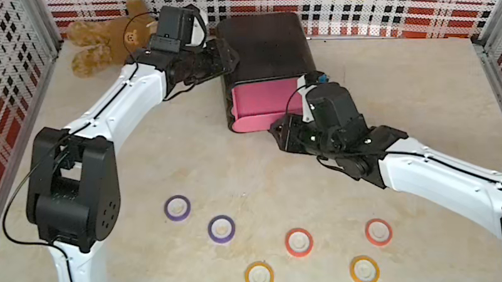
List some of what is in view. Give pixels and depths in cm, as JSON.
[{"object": "red tape roll", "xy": [299, 242], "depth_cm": 89.2}, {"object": "brown teddy bear", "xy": [103, 45], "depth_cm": 114.5}]
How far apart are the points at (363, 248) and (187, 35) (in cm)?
52.9
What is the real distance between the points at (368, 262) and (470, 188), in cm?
40.9
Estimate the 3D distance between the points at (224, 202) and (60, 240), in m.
0.429
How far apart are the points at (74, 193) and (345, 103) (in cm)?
38.6
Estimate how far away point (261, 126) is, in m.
0.884
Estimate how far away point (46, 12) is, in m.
1.210
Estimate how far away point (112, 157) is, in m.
0.531
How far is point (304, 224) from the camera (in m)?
0.916
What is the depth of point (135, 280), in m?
0.864
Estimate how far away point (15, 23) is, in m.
1.102
